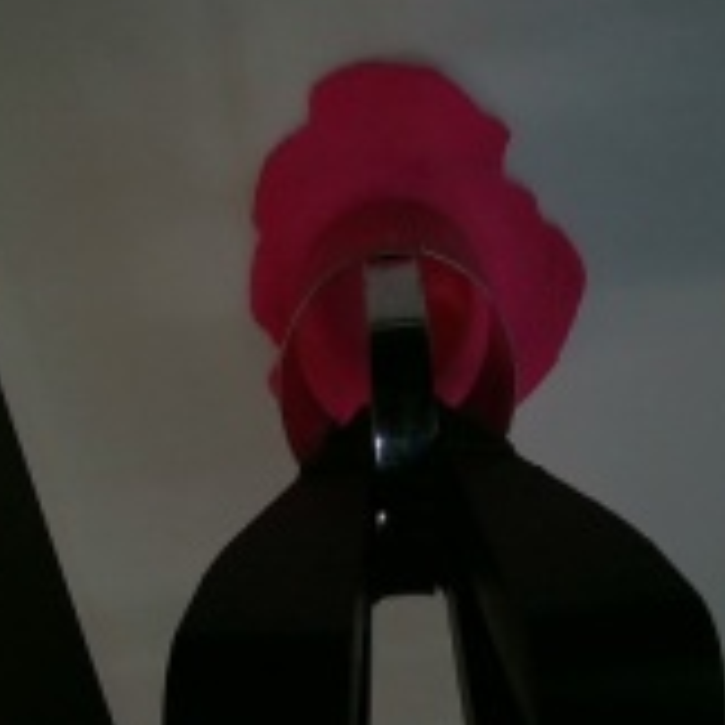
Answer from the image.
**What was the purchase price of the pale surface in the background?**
The photo cannot show that.

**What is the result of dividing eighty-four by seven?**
Twelve.

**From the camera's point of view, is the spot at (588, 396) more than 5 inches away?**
yes

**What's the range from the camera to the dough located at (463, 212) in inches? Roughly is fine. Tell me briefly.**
The z-distance from the camera to the dough located at (463, 212) is 8 inches.

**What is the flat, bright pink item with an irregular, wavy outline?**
A flattened piece of dough.

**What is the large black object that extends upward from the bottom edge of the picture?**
It is a gripper with dark jaws.

